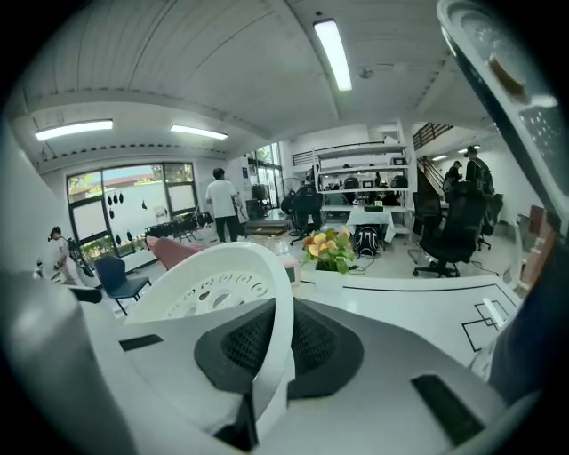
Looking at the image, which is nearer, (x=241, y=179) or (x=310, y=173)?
(x=310, y=173)

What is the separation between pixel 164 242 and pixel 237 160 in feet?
15.98

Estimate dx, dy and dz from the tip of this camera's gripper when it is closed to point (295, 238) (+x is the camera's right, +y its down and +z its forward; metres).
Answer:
(0.249, 0.106, 3.028)

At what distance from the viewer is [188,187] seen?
346.5cm

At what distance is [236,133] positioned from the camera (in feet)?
9.28

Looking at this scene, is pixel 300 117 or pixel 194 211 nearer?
pixel 300 117

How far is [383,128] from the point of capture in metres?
5.20

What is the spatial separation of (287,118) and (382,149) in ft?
7.29

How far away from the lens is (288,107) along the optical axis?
2177 mm

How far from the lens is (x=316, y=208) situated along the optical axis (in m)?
2.31

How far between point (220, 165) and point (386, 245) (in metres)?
5.26

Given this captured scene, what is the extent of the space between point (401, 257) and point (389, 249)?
1.009 feet

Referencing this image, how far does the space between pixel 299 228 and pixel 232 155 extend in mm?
3710

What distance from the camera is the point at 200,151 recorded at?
3.39m

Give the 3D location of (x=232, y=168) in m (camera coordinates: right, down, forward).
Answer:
(-1.986, -2.394, 4.597)

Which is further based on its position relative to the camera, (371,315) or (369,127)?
(369,127)

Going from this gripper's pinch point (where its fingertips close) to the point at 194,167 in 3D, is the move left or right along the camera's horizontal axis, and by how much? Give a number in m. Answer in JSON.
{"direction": "left", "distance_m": 2.767}

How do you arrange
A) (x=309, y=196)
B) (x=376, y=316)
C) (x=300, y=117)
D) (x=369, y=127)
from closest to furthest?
(x=376, y=316) < (x=309, y=196) < (x=300, y=117) < (x=369, y=127)

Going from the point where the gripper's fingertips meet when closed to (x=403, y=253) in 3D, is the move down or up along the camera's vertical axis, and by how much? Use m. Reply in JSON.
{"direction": "down", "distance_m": 0.304}

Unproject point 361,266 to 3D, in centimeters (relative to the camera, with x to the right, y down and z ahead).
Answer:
(105.8, 47.7, 169.7)

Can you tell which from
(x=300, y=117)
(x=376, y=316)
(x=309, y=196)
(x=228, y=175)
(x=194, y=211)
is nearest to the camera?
(x=376, y=316)

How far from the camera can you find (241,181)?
505.1 centimetres

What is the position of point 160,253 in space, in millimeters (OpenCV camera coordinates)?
(-1161, 203, 978)

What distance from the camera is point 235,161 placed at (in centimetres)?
464.8

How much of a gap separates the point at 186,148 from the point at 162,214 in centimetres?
199.2

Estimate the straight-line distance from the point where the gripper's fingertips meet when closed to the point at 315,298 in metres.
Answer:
0.23

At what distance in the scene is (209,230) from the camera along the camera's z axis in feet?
11.58
